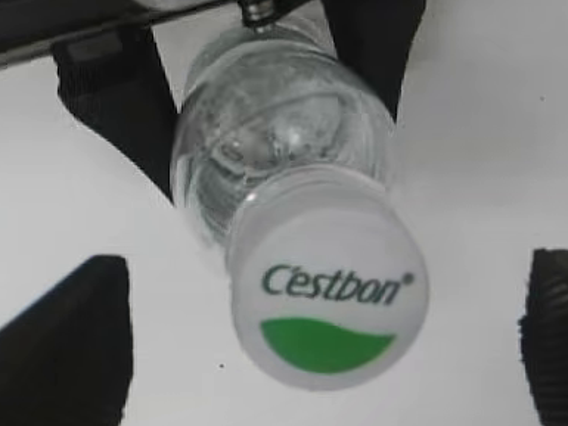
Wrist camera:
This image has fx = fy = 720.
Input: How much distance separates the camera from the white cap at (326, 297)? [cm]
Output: approx. 11.2 centimeters
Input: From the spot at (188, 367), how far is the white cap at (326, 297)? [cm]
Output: approx. 21.6 centimeters
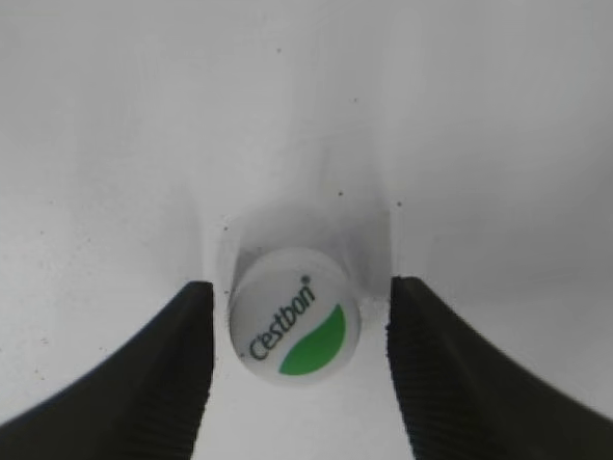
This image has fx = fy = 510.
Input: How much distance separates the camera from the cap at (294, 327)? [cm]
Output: approx. 11.1 centimeters
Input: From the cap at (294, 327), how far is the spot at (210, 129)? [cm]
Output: approx. 4.8 centimeters
